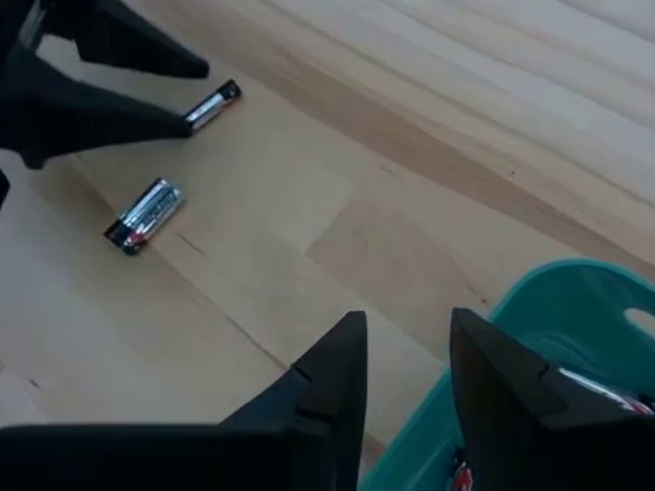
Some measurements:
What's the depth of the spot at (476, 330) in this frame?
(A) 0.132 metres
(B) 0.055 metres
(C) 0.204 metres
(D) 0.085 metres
(D)
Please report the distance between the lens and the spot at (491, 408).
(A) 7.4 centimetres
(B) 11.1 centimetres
(A)
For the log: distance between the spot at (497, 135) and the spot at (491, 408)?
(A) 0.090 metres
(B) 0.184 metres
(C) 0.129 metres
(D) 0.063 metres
(B)
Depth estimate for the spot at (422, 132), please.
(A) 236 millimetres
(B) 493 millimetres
(A)
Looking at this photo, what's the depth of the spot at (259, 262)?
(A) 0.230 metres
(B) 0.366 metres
(A)
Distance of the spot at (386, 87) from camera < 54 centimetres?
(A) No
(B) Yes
(B)
